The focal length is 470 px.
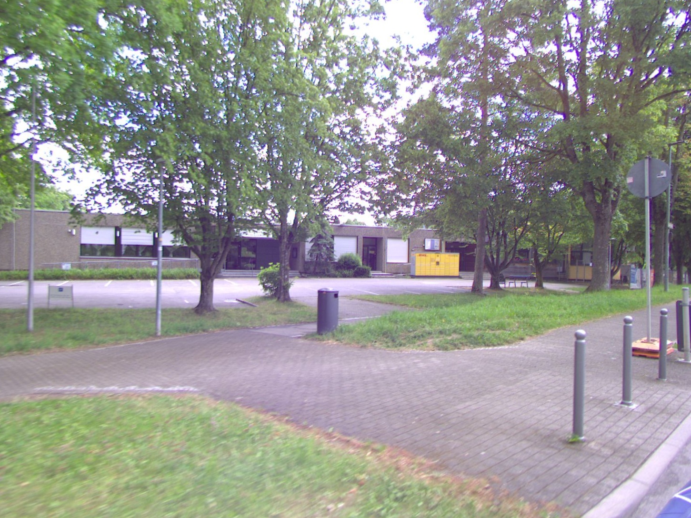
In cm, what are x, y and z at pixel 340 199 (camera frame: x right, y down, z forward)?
(-22, -231, 1923)

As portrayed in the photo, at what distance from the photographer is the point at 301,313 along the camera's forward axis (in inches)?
617

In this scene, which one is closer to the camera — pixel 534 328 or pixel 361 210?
pixel 534 328

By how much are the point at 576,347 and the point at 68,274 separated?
30.1m

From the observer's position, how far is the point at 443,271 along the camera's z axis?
4099cm

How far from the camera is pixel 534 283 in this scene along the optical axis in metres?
39.6

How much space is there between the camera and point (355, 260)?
1520 inches

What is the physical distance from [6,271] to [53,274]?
105 inches

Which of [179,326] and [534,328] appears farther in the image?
[179,326]

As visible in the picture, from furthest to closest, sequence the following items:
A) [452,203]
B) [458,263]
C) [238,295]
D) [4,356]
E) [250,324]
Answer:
[458,263] → [238,295] → [452,203] → [250,324] → [4,356]

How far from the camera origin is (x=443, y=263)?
40974 mm

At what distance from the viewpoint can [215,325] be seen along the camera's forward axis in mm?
12036

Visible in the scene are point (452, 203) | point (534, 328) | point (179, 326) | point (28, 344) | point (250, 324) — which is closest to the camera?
point (28, 344)

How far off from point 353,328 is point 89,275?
83.5 ft

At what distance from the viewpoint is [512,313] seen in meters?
10.7

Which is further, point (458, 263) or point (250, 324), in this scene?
point (458, 263)

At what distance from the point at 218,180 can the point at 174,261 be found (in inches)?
894

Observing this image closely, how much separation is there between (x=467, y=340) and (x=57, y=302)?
16.0m

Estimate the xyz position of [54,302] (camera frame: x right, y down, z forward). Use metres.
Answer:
(-11.23, 1.62, 17.45)

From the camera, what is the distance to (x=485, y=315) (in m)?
10.3

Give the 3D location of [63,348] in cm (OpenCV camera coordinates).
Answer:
(-540, 165, 865)

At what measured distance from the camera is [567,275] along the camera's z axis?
4819 centimetres

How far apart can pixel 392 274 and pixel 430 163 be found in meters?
18.7
